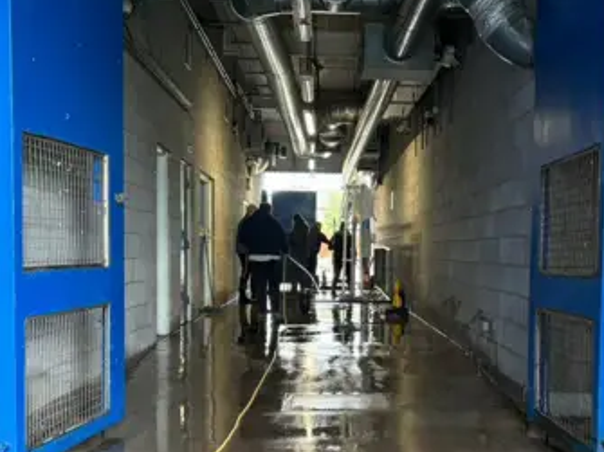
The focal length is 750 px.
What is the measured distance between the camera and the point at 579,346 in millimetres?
3841

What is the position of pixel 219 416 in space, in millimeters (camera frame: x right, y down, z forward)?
(-534, 1236, 4818)

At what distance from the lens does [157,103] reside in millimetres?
7981

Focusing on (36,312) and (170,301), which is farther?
(170,301)

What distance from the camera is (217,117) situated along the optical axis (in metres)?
12.2

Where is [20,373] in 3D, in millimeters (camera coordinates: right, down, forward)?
(-1250, 668, 3450)

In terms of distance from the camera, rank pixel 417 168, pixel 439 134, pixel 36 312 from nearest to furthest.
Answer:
pixel 36 312 < pixel 439 134 < pixel 417 168

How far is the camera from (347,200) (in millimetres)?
20498

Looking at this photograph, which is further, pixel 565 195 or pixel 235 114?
pixel 235 114

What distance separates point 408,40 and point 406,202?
227 inches

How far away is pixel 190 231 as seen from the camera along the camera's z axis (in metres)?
10.00

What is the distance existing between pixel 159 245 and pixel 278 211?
10209 mm

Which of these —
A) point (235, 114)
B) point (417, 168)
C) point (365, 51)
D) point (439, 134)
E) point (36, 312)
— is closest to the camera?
point (36, 312)

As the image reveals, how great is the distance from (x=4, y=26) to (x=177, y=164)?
576cm

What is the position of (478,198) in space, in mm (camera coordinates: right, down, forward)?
(1709, -262, 7159)

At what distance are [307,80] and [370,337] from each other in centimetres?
560

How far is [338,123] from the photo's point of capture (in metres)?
15.6

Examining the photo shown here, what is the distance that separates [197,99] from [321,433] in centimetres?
668

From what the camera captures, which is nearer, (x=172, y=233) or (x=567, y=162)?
(x=567, y=162)

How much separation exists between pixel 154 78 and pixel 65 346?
14.0ft

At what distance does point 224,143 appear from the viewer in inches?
518

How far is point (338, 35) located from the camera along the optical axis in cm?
1130

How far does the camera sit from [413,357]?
7317 mm
